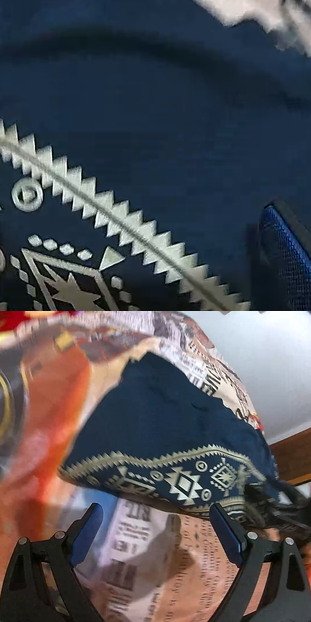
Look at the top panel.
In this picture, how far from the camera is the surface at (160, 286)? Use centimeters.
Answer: Looks like 11.8 cm.
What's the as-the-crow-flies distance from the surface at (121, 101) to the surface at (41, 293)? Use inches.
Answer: My estimate is 3.3 in.
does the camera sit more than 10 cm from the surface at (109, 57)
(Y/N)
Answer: Y
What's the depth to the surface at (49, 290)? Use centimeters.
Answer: Depth: 11.6 cm.
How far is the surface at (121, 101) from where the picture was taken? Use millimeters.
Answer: Maybe 146 mm.
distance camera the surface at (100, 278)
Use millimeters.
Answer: 117 mm from the camera.
